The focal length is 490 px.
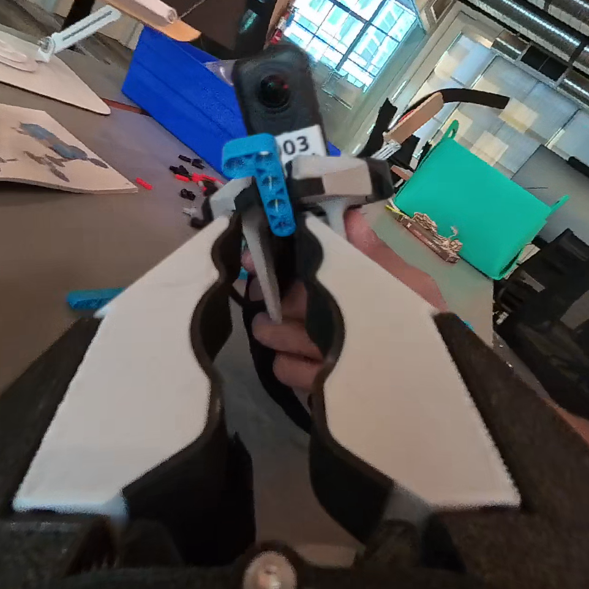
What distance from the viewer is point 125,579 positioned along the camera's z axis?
0.174 ft

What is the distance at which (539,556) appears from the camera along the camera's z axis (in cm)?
6.1

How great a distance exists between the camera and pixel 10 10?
302.5 cm

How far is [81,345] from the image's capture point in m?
0.09

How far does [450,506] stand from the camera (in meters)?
0.07

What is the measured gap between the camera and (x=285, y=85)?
0.27m

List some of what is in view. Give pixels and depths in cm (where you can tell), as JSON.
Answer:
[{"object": "green bin", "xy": [471, 222], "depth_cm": 147.8}, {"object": "loose blue beam", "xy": [93, 297]}, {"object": "blue bin", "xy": [185, 88], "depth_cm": 64.0}]

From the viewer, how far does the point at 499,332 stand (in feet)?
5.05

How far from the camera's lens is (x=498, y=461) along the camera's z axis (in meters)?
0.07
